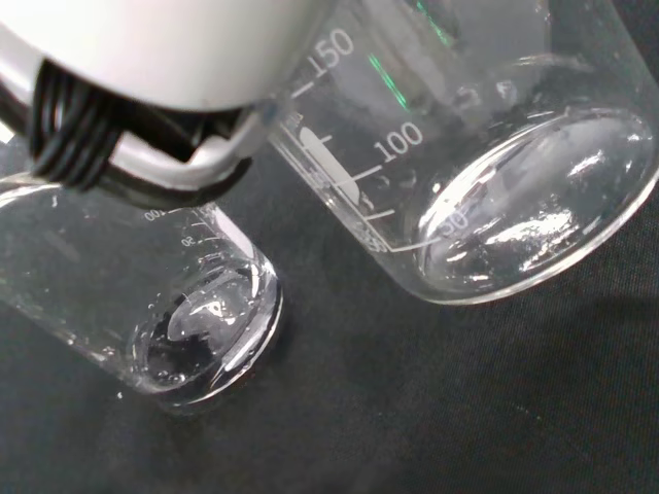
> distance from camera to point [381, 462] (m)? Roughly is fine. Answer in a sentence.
From the look of it, point [381, 462] is 0.16 m from the camera.
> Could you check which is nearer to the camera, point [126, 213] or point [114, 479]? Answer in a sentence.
In the comparison between point [126, 213] and point [114, 479], the closer to the camera is point [126, 213].
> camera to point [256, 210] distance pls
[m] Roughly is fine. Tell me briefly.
The distance between the lens and point [256, 210] is 0.27 m.
